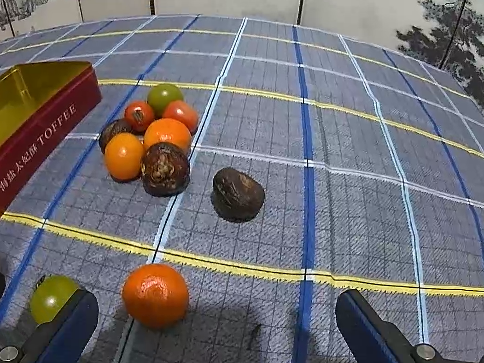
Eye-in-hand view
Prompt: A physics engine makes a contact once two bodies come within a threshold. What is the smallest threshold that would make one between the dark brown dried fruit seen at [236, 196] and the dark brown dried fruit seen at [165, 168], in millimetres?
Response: 24 millimetres

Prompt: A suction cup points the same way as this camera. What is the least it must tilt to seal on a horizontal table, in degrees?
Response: 42 deg

